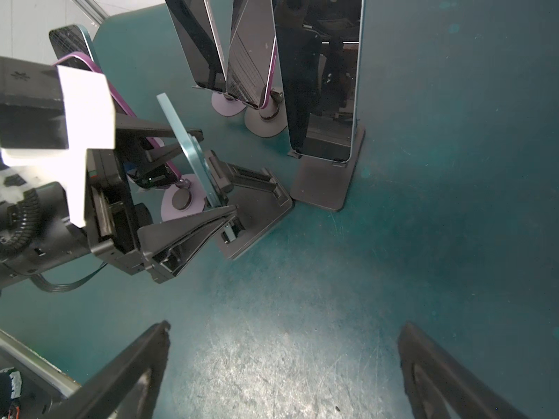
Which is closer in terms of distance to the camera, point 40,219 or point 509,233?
point 40,219

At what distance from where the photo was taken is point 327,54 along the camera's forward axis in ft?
0.598

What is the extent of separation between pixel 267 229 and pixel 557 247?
0.931 feet

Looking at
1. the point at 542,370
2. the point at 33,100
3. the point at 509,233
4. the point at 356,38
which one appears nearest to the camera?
the point at 33,100

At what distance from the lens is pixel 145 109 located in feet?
1.557

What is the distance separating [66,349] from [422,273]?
50.3 centimetres

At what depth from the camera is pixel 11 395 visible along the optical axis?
34.8 cm

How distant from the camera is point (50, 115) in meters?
0.109

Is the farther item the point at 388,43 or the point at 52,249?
the point at 388,43

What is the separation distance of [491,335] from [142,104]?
62.6cm

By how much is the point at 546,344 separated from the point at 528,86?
0.814 ft

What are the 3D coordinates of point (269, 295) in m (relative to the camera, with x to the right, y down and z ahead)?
(-0.011, 0.096, 0.285)

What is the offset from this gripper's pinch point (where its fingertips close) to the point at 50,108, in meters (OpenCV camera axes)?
(-0.104, -0.090, 0.011)

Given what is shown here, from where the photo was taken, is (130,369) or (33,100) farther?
(33,100)

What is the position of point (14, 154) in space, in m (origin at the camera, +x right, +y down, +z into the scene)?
(-0.131, -0.025, 0.118)

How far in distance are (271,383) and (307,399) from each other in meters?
0.041

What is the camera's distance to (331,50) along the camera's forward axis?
180mm

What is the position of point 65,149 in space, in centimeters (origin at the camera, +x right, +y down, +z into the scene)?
(-11.2, -2.9, 12.4)

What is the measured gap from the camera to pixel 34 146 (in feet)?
0.383

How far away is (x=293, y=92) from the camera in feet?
0.724

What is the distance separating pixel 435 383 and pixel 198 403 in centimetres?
29.8

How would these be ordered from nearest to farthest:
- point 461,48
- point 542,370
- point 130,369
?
1. point 130,369
2. point 542,370
3. point 461,48

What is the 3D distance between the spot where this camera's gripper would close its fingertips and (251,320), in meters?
0.205

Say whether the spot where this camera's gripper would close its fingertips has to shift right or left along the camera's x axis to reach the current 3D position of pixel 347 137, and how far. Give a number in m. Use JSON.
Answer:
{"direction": "right", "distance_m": 0.066}

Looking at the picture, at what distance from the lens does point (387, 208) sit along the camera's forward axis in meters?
0.267

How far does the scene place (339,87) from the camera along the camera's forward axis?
19.6 cm

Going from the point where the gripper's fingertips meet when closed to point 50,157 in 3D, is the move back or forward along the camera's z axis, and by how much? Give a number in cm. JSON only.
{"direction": "forward", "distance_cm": 2.7}
